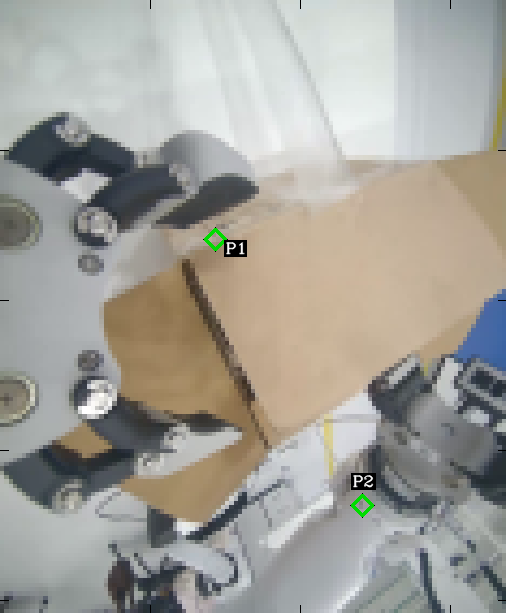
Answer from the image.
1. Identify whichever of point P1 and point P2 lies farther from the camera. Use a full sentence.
Of point P1 and point P2, the one farther from the camera is point P2.
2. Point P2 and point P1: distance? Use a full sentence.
Measured point to point, point P2 and point P1 are 26.8 centimetres apart.
